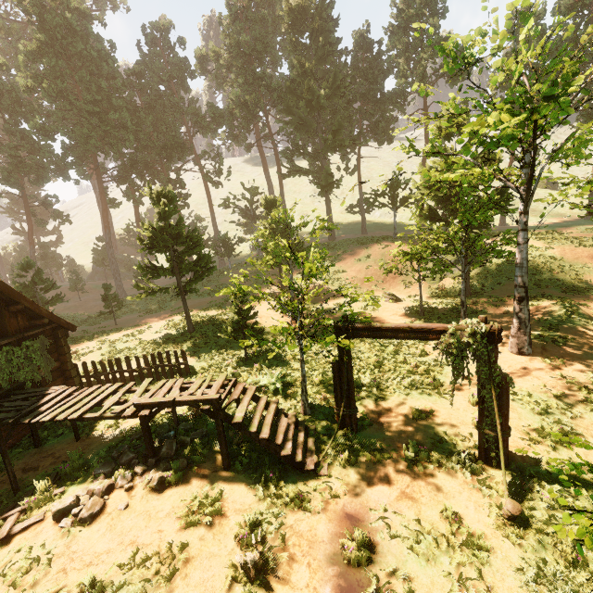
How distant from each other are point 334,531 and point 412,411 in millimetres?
4405

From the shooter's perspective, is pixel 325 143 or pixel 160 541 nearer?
pixel 160 541

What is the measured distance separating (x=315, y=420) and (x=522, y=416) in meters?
6.32

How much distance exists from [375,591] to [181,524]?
405 centimetres

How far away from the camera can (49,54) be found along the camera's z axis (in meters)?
26.6

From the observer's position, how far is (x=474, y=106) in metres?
11.1

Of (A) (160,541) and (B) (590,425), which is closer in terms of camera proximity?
(A) (160,541)

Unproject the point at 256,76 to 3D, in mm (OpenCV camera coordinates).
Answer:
(-4805, -26232, 35344)

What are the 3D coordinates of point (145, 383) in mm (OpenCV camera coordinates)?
(-4734, 2707, 9266)

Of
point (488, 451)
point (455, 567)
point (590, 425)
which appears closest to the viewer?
point (455, 567)

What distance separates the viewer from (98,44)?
2820cm

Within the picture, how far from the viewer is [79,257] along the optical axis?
6216cm

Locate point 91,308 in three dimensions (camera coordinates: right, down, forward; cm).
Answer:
(-2221, 125, 3209)

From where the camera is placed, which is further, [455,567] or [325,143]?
[325,143]

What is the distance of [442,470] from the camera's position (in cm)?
732

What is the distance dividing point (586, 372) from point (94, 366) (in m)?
20.4

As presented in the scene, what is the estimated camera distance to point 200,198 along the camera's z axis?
236 ft

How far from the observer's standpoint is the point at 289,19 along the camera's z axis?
34719 millimetres

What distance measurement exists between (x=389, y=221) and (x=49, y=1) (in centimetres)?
4401

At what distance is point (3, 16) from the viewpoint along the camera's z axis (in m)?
40.0

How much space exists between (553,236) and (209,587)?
3565 cm

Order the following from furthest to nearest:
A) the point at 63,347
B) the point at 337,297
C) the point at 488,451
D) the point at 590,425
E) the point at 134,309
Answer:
the point at 134,309, the point at 337,297, the point at 63,347, the point at 590,425, the point at 488,451

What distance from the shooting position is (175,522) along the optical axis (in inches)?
256
